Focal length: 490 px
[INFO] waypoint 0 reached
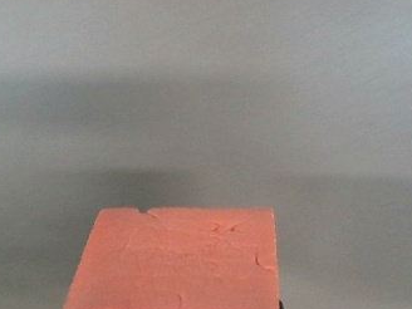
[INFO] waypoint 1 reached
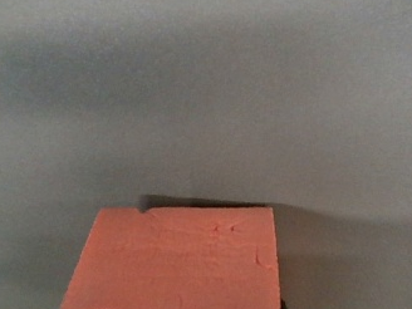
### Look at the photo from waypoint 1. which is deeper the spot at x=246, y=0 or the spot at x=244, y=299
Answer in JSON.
{"result": "spot at x=246, y=0"}

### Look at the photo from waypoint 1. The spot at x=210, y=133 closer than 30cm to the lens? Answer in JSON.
{"result": true}

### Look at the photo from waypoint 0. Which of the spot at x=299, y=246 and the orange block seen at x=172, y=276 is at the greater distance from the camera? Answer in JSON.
{"result": "spot at x=299, y=246"}

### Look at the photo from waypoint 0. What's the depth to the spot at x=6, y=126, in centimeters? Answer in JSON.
{"result_cm": 28.2}

